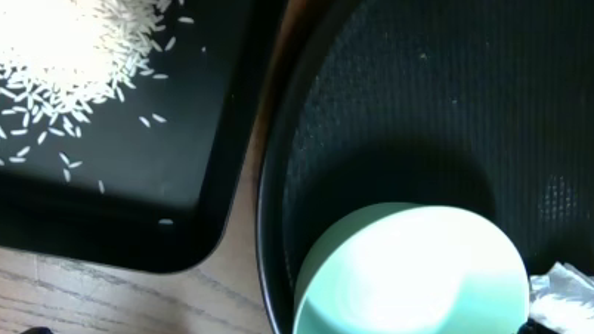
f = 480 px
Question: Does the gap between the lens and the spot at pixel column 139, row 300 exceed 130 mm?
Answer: yes

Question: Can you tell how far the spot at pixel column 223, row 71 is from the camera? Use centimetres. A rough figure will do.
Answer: 23 cm

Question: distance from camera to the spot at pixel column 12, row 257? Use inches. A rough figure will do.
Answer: 9 in

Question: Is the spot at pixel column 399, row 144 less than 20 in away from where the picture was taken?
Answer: yes

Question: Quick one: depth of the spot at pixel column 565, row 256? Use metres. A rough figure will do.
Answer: 0.30 m

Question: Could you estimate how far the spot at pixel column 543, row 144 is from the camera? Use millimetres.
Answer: 274 mm

